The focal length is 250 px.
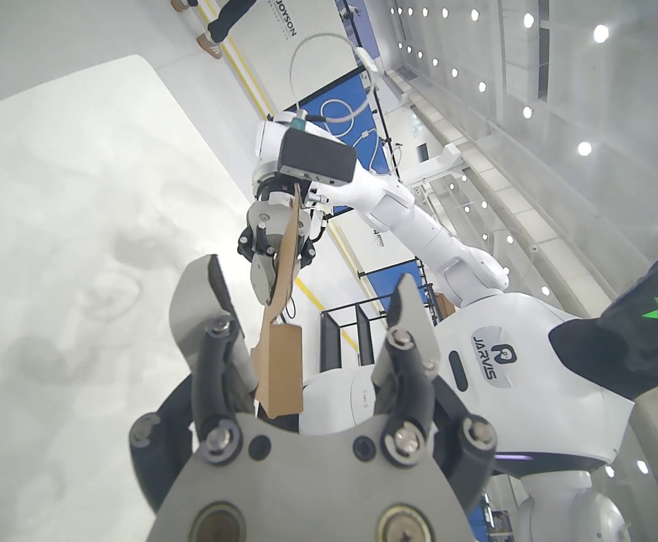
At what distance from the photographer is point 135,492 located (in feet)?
0.88

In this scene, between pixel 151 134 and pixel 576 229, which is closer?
pixel 151 134

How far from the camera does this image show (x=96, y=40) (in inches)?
39.54

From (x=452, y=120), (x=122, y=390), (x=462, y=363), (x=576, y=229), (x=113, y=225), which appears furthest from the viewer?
(x=452, y=120)

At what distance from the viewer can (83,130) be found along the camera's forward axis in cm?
32.7

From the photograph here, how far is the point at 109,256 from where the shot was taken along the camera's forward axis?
0.33m

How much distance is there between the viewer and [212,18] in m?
2.10

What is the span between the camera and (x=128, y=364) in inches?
12.26

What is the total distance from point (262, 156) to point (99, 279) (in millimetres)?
265

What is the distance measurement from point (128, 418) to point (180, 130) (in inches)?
21.61

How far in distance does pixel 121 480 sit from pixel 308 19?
312.1 cm

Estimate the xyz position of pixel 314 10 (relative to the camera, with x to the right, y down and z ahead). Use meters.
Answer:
(0.003, -2.335, 2.012)

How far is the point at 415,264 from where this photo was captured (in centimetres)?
381.1

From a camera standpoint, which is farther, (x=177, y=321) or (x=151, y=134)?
(x=151, y=134)

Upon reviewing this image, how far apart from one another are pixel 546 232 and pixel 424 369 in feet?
17.43

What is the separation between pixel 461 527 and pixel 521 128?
5.55 metres

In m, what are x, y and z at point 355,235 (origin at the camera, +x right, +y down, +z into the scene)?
(0.636, -0.621, 3.836)

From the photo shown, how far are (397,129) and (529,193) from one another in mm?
3070

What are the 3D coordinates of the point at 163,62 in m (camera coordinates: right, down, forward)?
(-0.925, -1.305, 1.406)

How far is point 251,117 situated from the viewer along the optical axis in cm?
236.9

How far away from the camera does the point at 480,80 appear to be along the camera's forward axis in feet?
13.26

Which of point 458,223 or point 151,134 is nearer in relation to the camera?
point 151,134

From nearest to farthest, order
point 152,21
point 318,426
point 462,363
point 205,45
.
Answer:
point 462,363 < point 318,426 < point 152,21 < point 205,45
